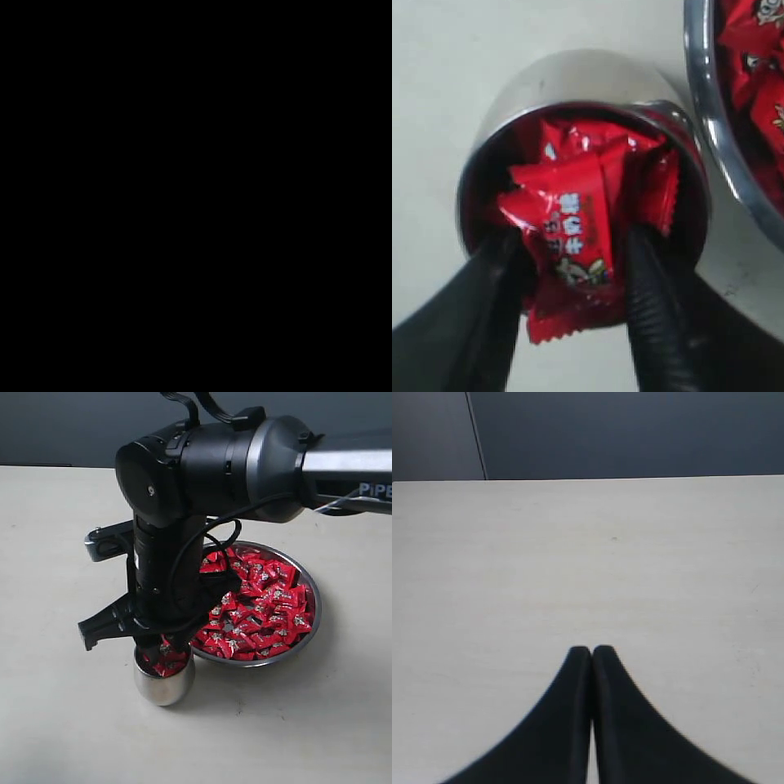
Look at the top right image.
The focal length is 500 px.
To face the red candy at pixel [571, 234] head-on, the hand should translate 0.1 centimeters to the left and 0.7 centimeters up.
